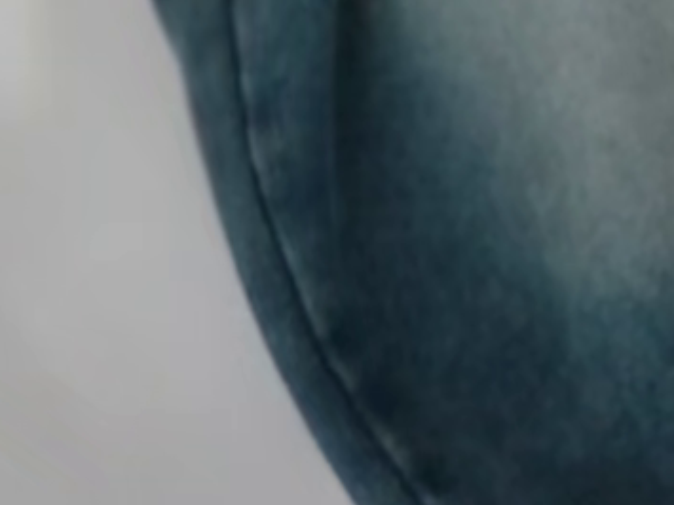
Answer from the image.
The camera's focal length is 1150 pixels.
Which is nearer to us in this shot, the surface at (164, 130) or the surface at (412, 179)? the surface at (412, 179)
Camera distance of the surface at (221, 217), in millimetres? 251mm
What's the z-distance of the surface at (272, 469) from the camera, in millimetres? 238mm
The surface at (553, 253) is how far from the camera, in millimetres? 213mm
